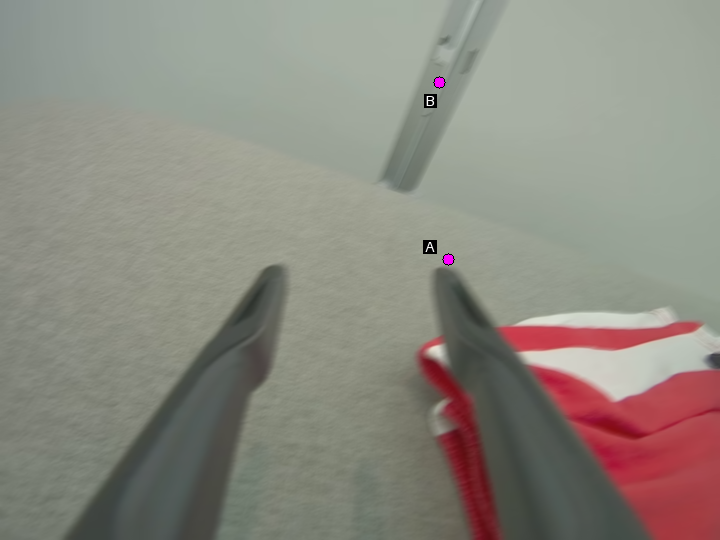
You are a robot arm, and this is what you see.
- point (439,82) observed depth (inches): 23.6
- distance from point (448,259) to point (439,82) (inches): 16.5
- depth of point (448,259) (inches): 12.3
